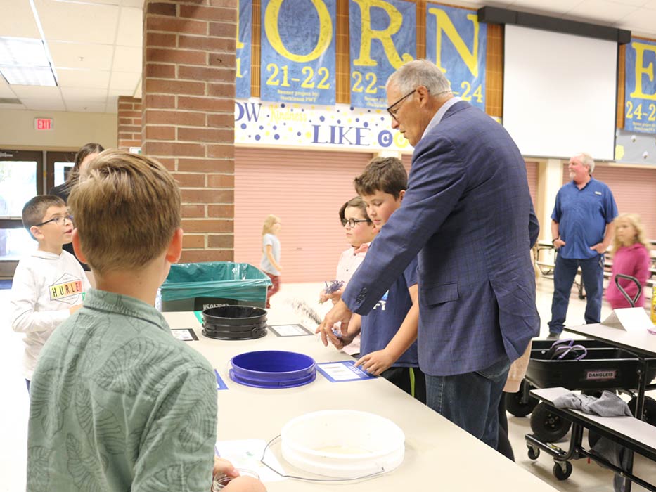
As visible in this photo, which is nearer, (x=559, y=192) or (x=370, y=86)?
(x=559, y=192)

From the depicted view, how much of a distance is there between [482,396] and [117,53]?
5.57m

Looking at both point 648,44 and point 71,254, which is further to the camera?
point 648,44

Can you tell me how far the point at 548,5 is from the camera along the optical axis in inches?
358

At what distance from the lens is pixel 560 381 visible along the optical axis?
3031mm

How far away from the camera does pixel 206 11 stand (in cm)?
342

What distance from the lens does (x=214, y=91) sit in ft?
11.4

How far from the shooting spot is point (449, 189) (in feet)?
5.33

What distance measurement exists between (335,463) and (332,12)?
827 cm

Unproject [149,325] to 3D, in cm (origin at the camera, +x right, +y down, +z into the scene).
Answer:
(-26, 12, 83)

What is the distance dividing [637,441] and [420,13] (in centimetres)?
792

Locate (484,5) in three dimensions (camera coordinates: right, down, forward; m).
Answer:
(2.50, -3.84, 9.06)

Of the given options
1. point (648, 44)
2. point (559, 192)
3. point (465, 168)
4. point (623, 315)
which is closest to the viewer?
point (465, 168)

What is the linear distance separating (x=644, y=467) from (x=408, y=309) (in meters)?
1.90

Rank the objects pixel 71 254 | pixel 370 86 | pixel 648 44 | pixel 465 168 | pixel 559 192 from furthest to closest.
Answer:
1. pixel 648 44
2. pixel 370 86
3. pixel 559 192
4. pixel 71 254
5. pixel 465 168

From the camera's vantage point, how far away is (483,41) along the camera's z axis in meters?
9.14

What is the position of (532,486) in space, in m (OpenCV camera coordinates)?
(0.40, 0.47, 1.10)

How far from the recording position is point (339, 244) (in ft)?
30.6

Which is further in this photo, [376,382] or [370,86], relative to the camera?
[370,86]

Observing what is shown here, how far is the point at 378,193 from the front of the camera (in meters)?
2.10

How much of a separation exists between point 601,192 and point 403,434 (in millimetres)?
5335

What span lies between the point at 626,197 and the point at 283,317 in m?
10.3

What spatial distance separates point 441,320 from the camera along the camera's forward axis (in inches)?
65.2
